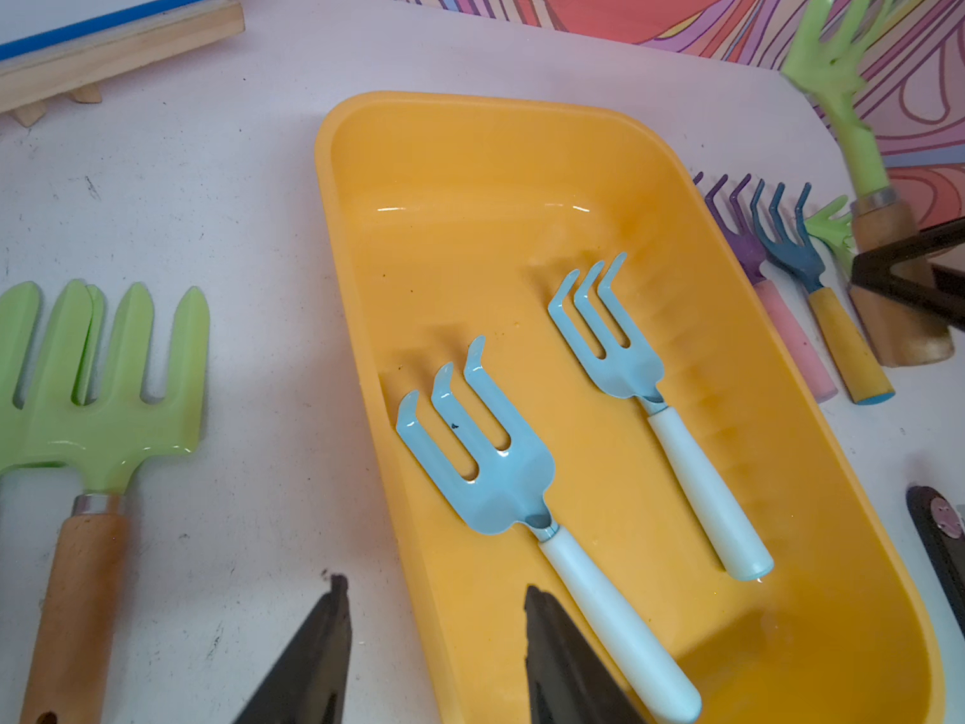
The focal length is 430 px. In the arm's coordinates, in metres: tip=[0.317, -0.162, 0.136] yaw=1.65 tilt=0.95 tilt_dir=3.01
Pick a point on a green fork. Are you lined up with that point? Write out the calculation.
Green fork: at (104, 436)
Spot straight below the gripper: (358, 607)
Error right in the image ≈ -0.119 m
Error up in the image ≈ 0.064 m
Image right, in the arm's axes = (cos(yaw), sin(yaw)) = (cos(1.65), sin(1.65)) = (-0.079, 0.997)
Image up, in the arm's axes = (-sin(yaw), cos(yaw)) = (-0.997, -0.079)
Move = error right · image right + error up · image up = -0.119 · (-0.079, 0.997) + 0.064 · (-0.997, -0.079) = (-0.054, -0.124) m
Goal = tip + move = (0.317, -0.162) + (-0.054, -0.124) = (0.263, -0.286) m
Distance to move = √((-0.054)² + (-0.124)²) = 0.135 m
Lined up (within 0.02 m)? 0.135 ≥ 0.02, so no
